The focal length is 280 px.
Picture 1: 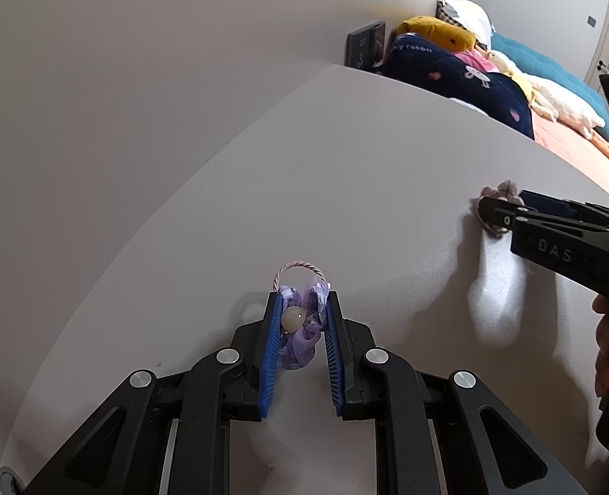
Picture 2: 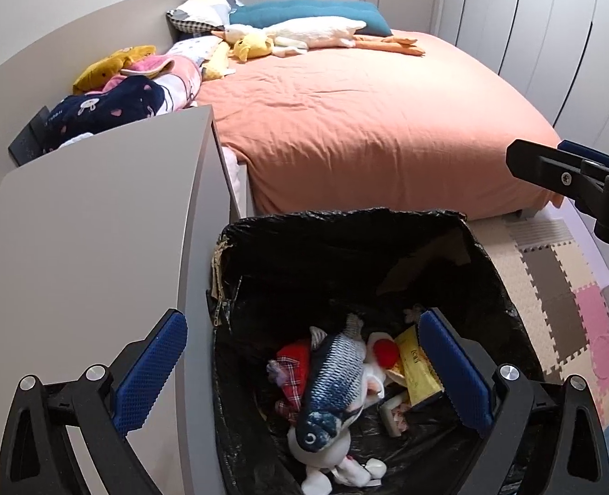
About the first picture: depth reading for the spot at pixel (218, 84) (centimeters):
18
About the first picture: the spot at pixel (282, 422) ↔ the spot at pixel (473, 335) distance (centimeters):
12
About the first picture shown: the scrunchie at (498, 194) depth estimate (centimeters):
18
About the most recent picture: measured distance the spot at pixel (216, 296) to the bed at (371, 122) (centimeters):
76
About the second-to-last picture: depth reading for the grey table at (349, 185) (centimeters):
20
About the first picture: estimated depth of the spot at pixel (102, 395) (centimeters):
12
